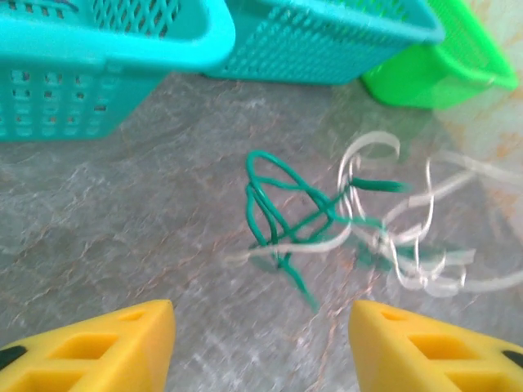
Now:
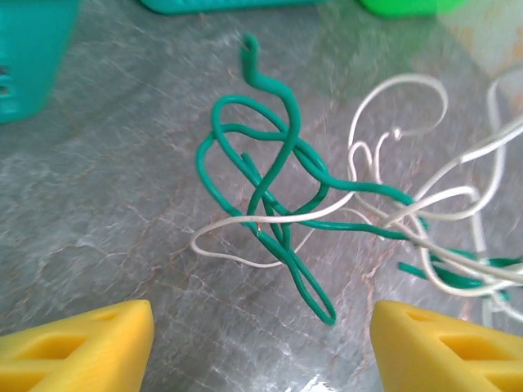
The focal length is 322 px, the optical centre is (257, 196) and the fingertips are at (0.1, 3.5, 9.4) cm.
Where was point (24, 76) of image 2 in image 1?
[112, 113]
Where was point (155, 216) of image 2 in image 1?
[174, 228]
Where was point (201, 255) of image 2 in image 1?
[203, 266]
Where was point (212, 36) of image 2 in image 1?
[243, 99]
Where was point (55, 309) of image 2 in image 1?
[89, 281]
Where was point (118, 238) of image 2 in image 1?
[144, 240]
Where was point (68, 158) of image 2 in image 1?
[119, 173]
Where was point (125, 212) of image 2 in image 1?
[152, 221]
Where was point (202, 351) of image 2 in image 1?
[189, 340]
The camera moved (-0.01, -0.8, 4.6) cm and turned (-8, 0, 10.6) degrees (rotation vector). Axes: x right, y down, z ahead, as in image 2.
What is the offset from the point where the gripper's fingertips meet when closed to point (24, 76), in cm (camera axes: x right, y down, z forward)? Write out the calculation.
Match in image 1: (112, 113)
Lens distortion: small
With the camera's turn undone = (112, 113) rotated by (8, 0, -10.6) degrees = (88, 93)
Disparity in x = 88 - 24 = 64 px
Pixels from centre = 88 - 257 = -169 px
Depth = (focal length * move right - pixels from centre * move ahead) / disparity = (322 * (-0.01) - (-169) * 4.6) / 64 = (-3.22 - (-777.4)) / 64 = 774.18 / 64 = 12.1 cm
Right of the camera = (x - centre x) * depth / focal length = (24 - 257) * 12.1 / 322 = -8.8 cm
Down from the camera = (y - centre y) * depth / focal length = (76 - 196) * 12.1 / 322 = -4.5 cm
From the fingertips = (right, down, depth) - fingertips = (-8.8, -4.5, 12.1) - (0.1, 3.5, 9.4) = (-8.9, -8.0, 2.7) cm
Between the fingers? no
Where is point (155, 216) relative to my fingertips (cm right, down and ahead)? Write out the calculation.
Match in image 1: (174, 228)
Lens distortion: small
With the camera's turn undone = (174, 228) rotated by (8, 0, -10.6) degrees = (178, 198)
Disparity in x = 178 - 155 = 23 px
Pixels from centre = 178 - 257 = -79 px
Depth = (focal length * move right - pixels from centre * move ahead) / disparity = (322 * (-0.01) - (-79) * 4.6) / 23 = (-3.22 - (-363.4)) / 23 = 360.18 / 23 = 15.7 cm
Right of the camera = (x - centre x) * depth / focal length = (155 - 257) * 15.7 / 322 = -5.0 cm
Down from the camera = (y - centre y) * depth / focal length = (216 - 196) * 15.7 / 322 = 1.0 cm
From the fingertips = (right, down, depth) - fingertips = (-5.0, 1.0, 15.7) - (0.1, 3.5, 9.4) = (-5.1, -2.5, 6.3) cm
Between the fingers? no
